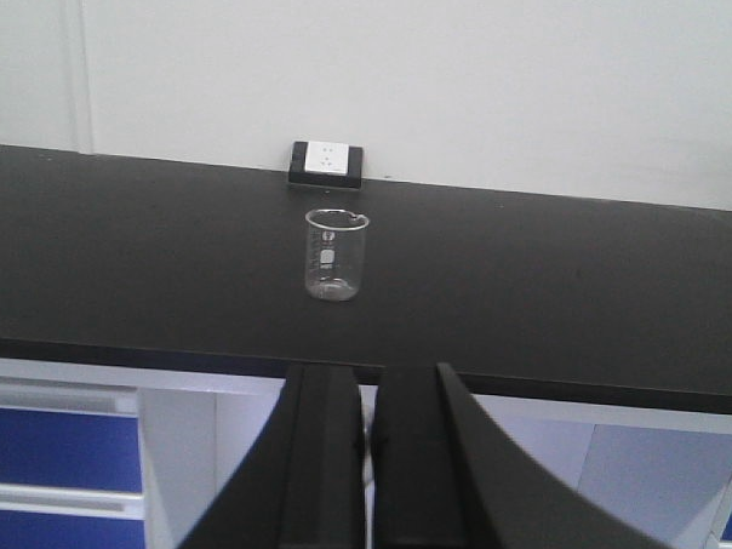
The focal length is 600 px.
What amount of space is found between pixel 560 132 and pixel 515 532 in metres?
1.282

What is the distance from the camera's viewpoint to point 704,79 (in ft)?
3.952

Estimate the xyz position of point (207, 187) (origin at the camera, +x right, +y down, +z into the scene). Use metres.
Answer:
(-0.298, -0.165, 1.124)

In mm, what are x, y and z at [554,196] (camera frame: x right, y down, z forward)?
(406, -168, 1286)

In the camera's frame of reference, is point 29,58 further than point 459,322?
Yes

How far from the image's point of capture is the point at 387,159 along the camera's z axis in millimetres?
1274

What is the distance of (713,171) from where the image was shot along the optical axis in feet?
4.215

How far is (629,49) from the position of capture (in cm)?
117.9

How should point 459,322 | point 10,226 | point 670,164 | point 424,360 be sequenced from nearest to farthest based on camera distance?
point 424,360, point 459,322, point 10,226, point 670,164

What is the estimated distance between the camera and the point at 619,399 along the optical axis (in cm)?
61.8

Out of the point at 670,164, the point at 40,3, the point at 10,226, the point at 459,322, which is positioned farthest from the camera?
the point at 670,164

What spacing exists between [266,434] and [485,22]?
47.57 inches

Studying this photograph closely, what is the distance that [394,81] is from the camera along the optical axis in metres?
1.205

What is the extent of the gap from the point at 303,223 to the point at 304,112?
357 millimetres

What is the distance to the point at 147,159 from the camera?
125.9 cm

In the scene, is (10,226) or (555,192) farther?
(555,192)

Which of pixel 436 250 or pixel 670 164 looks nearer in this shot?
pixel 436 250

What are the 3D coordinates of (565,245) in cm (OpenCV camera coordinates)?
(33.3, -4.9, 100.1)

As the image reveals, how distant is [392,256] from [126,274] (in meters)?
0.363

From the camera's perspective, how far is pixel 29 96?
1.214 metres

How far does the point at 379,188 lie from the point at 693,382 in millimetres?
724

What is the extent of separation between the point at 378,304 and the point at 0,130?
0.985 metres

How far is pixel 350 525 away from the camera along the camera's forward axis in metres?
0.080
